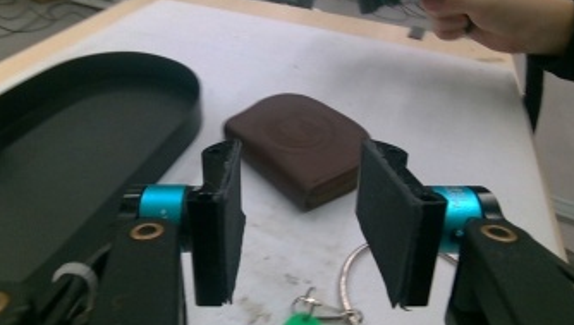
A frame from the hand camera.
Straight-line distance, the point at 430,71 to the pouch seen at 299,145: 25 cm.
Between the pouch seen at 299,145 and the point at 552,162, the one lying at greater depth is the point at 552,162.
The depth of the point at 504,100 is 41 cm.
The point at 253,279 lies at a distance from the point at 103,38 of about 38 cm.
